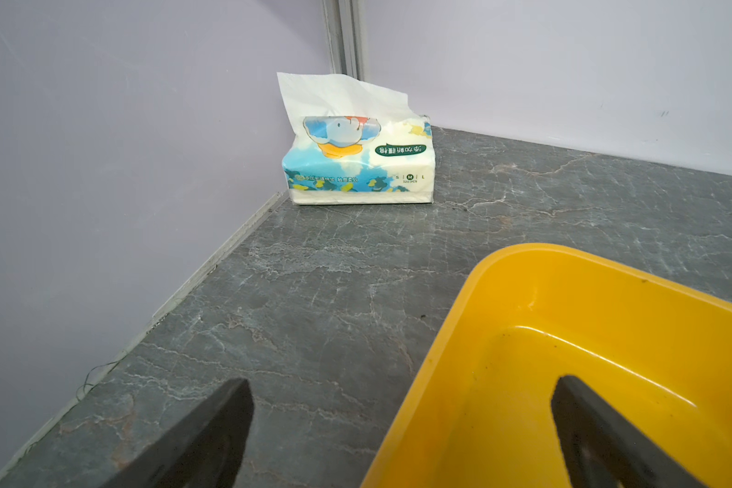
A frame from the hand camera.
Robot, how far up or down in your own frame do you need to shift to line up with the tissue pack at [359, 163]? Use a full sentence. Viewed through the wrist-mounted camera, the tissue pack at [359, 163] is displaced vertically from the gripper's boresight by 0.5 centimetres up.
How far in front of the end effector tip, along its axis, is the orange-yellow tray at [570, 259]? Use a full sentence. Depth-wise, along the approach, the orange-yellow tray at [570, 259] lies in front of the fingers by 8.6 centimetres.
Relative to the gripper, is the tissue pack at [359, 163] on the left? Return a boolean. True
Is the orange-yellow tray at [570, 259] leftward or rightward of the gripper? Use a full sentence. To bring the tool in line with the orange-yellow tray at [570, 259], nudge it right.
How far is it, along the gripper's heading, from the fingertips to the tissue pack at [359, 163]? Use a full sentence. The fingertips would draw level with the tissue pack at [359, 163] after a forward move of 20.8 centimetres.
